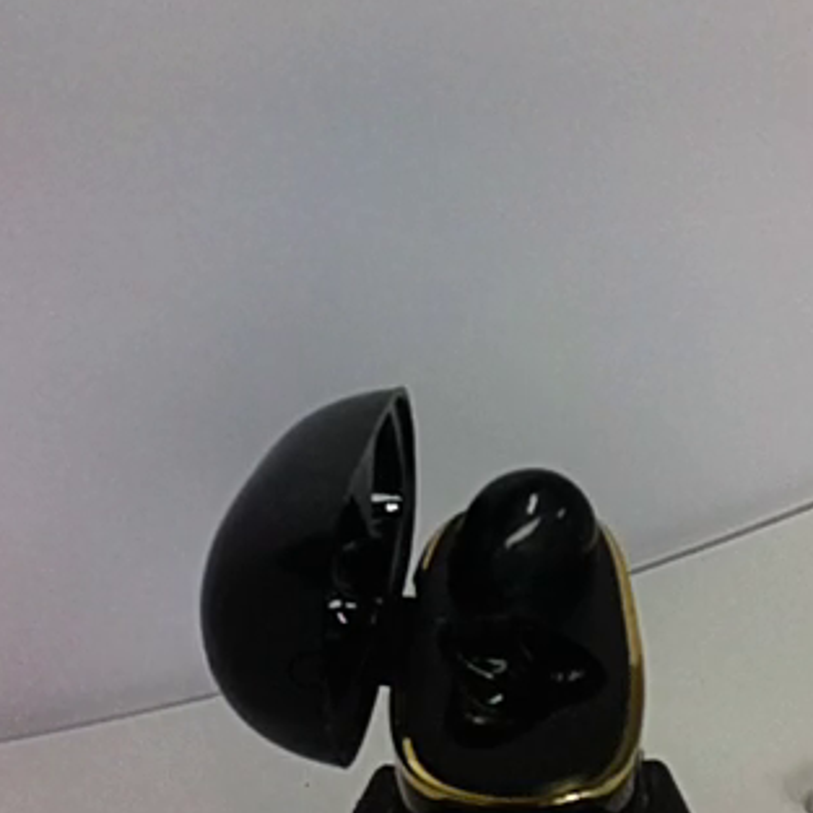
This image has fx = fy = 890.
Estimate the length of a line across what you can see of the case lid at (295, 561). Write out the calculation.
Actual span ~ 2.1 cm
Edges: (214, 544), (404, 585)
Span in pixels = sqrt((404 - 214)**2 + (585 - 544)**2) = 194 px
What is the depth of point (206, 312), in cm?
55.2
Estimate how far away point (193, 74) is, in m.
0.512
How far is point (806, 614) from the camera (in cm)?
67.8
